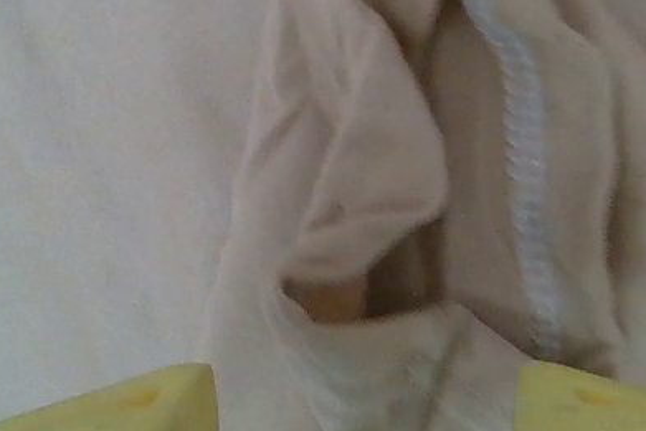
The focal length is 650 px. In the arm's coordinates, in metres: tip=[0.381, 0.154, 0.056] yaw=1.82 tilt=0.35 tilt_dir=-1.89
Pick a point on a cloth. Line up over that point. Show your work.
Cloth: at (481, 192)
Spot straight below the gripper: (383, 353)
Offset right in the picture ~ 0.011 m
Offset up in the picture ~ 0.021 m
Picture right, in the arm's axes = (cos(yaw), sin(yaw)) = (cos(1.82), sin(1.82)) = (-0.247, 0.969)
Picture up, in the arm's axes = (-sin(yaw), cos(yaw)) = (-0.969, -0.247)
Move = offset right * picture right + offset up * picture up = 0.011 * (-0.247, 0.969) + 0.021 * (-0.969, -0.247) = (-0.023, 0.005) m
Goal = tip + move = (0.381, 0.154) + (-0.023, 0.005) = (0.358, 0.159) m
Length of the move = sqrt((-0.023)**2 + 0.005**2) = 0.024 m
Lined up already (within 0.02 m)? 0.024 >= 0.02, so no
